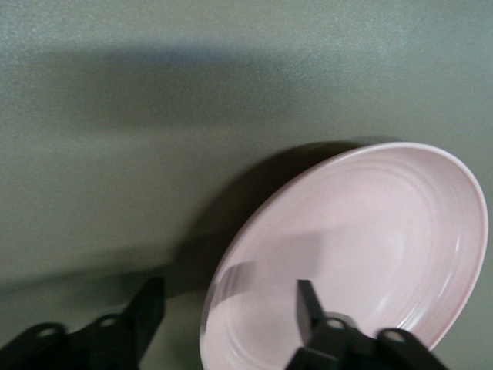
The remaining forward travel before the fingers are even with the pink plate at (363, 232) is 3.1 centimeters.
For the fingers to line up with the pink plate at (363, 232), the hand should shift 8.4 centimeters right.
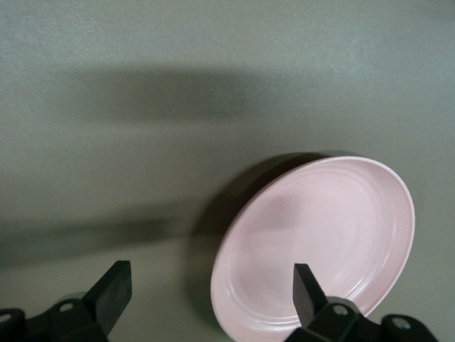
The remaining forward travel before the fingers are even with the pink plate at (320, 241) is 9.4 centimeters.
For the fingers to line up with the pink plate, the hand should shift 9.5 centimeters right.
